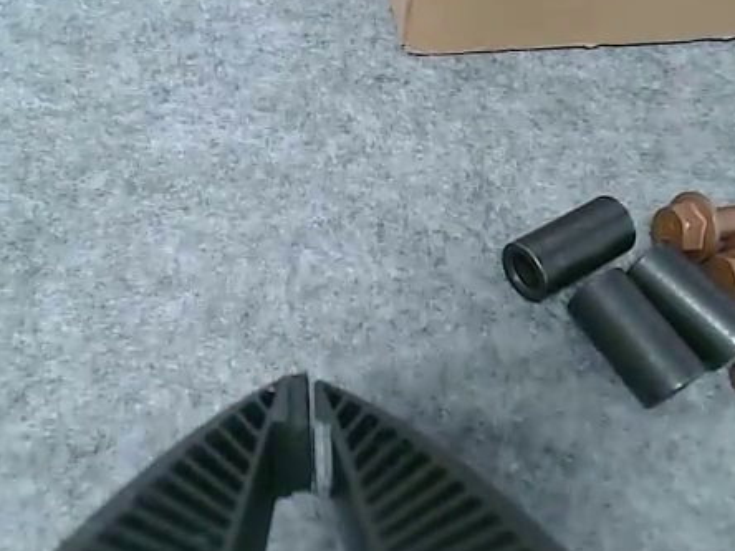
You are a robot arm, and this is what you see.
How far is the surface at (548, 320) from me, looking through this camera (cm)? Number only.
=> 20.8
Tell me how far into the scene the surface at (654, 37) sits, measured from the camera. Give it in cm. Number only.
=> 26.5
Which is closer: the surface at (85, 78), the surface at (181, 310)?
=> surface at (181, 310)
